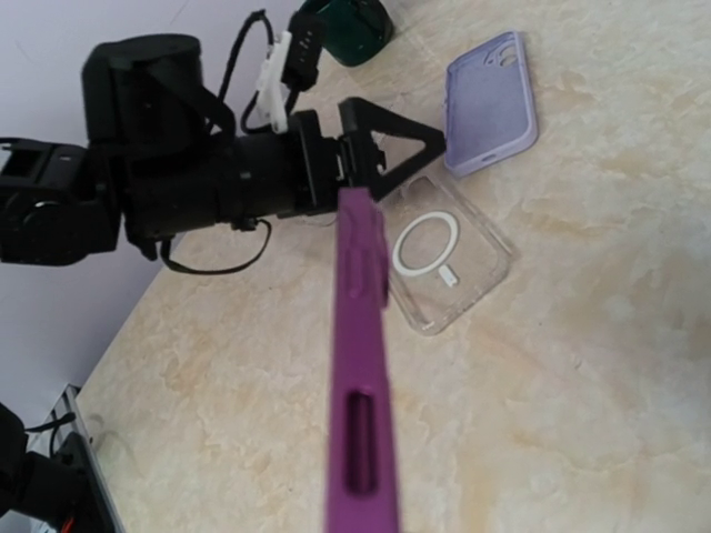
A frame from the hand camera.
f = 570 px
Question: how about the surface at column 79, row 513, is it farther than 30 cm from the camera
[A] Yes [B] No
Answer: A

Question: Does the surface at column 360, row 194 lie farther from the camera than the surface at column 494, row 118?
[A] No [B] Yes
Answer: A

Question: Can you measure the surface at column 79, row 513 to the surface at column 494, row 118?
[A] 52 cm [B] 27 cm
Answer: A

Question: Depth to the surface at column 581, row 312, please.
[A] 14 cm [B] 29 cm [C] 7 cm [D] 3 cm
Answer: B

Question: Now determine: the surface at column 57, row 453 or the surface at column 66, row 159, which is farther from the camera?
[A] the surface at column 66, row 159 [B] the surface at column 57, row 453
Answer: B

